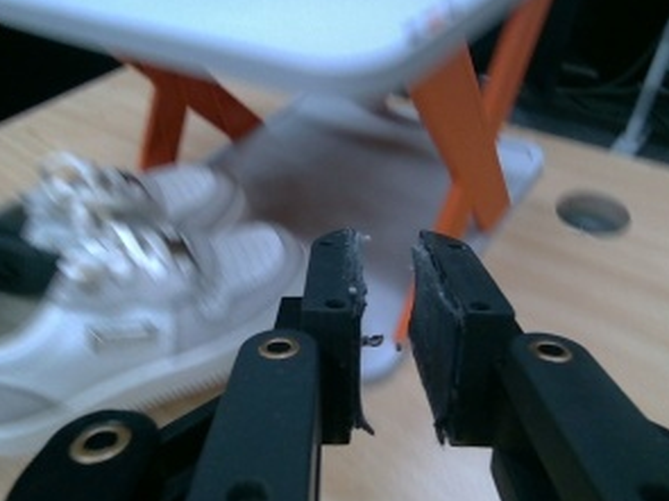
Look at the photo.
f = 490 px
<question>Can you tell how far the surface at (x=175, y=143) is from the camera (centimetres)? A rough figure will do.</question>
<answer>~39cm</answer>
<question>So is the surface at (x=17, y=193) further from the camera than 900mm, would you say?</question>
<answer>nope</answer>
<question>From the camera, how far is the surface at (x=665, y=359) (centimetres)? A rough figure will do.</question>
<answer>~26cm</answer>
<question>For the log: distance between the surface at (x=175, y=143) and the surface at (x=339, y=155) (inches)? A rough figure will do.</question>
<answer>~5in</answer>
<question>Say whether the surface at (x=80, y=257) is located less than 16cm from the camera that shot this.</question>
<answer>nope</answer>
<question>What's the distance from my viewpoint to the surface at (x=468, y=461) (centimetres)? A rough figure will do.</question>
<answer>~23cm</answer>
